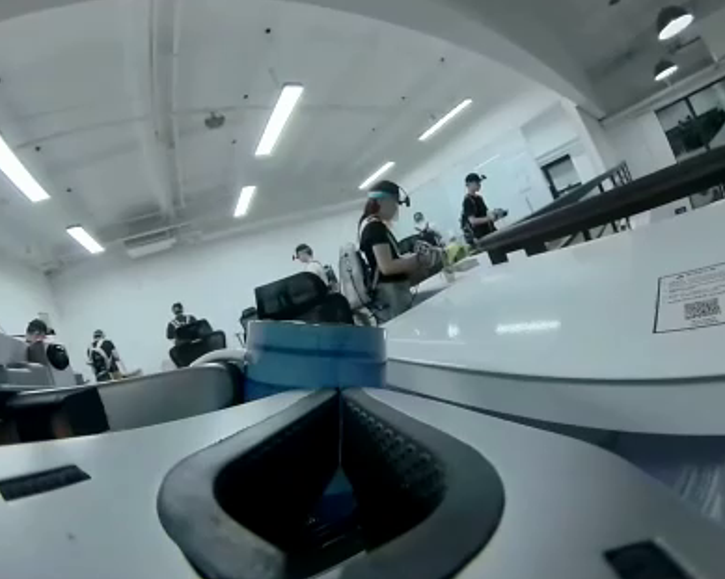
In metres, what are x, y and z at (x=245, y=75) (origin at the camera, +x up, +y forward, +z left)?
(2.325, 2.387, 1.294)

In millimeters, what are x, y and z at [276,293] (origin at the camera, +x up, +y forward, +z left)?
(-22, 1207, 376)

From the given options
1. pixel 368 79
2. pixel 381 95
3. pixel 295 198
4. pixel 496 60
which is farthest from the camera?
pixel 295 198

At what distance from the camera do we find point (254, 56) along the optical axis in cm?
218.2

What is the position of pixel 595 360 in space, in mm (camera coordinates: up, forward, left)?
(-33, 101, -98)

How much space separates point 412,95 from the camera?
397.4 centimetres

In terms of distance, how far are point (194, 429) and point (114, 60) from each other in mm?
3009

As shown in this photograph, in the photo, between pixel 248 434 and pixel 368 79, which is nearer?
pixel 248 434

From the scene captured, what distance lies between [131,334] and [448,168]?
658.2cm

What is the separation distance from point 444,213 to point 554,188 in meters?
2.027

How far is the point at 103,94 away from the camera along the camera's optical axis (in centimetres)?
157.5

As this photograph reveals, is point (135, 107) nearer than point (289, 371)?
No

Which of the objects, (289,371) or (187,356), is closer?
(289,371)

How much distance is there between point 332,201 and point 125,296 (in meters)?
4.330

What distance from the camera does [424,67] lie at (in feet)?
10.801

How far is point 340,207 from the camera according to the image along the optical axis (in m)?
5.509

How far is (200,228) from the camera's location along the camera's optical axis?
461.0 cm

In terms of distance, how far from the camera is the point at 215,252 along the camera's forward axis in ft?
15.485

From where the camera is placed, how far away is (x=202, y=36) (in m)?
1.672

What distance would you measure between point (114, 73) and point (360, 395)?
3120 mm

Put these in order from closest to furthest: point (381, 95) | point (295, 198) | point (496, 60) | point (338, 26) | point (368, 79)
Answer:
point (496, 60), point (338, 26), point (368, 79), point (381, 95), point (295, 198)

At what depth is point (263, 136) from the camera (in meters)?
2.678

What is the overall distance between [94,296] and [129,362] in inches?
52.34
